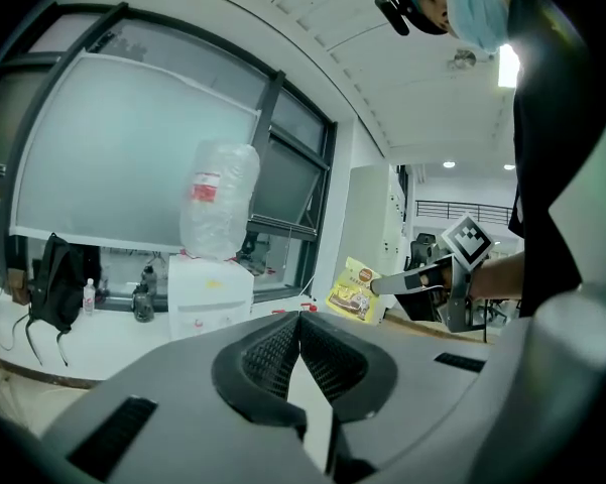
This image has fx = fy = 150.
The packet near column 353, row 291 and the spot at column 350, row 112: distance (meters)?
2.24
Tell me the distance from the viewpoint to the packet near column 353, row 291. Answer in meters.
0.24
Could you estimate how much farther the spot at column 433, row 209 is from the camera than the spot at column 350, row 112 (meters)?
3.77
